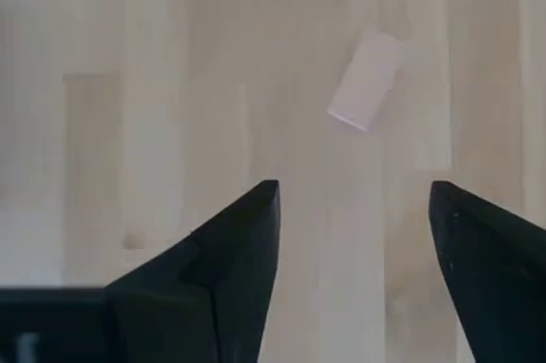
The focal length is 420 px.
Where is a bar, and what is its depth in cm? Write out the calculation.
Location: (365, 81)
Edge pixels: (347, 122), (390, 33)
Size in the image = sqrt((390 - 347)^2 + (122 - 33)^2) = 99 px
Physical size: about 6.9 cm
Depth = focal length * physical size / size in the image = 420 * 6.9 / 99 = 29.3 cm
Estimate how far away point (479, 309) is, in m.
0.079
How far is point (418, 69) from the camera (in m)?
0.291
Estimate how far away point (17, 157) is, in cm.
31.0
